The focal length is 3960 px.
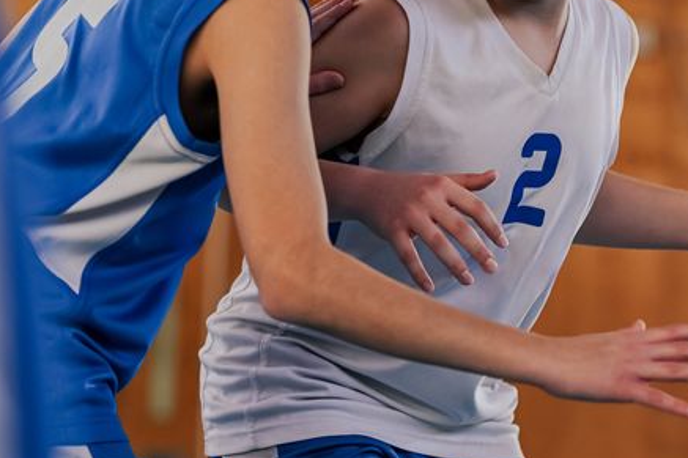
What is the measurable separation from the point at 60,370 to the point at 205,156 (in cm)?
34

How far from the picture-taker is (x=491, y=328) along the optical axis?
406cm

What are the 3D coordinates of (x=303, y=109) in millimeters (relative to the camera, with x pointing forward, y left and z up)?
(4486, 46, 136)

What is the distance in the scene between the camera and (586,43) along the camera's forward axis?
21.3 feet

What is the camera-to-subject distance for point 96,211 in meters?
5.18

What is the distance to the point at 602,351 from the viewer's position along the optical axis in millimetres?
4092

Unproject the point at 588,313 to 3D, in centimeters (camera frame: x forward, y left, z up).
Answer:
(1974, -121, -42)

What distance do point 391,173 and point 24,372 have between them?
10.5ft

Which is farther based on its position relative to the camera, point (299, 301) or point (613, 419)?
point (613, 419)

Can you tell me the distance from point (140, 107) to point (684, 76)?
14.9 metres

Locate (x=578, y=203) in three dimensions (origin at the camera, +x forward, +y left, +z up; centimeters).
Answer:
(637, -38, 4)

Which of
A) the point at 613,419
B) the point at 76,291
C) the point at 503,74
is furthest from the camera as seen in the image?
the point at 613,419

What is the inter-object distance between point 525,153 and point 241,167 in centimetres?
193

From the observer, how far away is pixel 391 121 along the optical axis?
239 inches

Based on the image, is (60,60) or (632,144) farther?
(632,144)

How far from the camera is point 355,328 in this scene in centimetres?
415

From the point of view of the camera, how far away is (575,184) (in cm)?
632

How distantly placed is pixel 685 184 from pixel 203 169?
14.7 metres

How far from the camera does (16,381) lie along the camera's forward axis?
6.72 feet

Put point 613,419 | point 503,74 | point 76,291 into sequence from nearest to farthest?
point 76,291 < point 503,74 < point 613,419

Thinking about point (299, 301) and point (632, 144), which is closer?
point (299, 301)

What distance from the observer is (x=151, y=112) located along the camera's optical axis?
16.6 feet

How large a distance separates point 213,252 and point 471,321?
52.5 feet
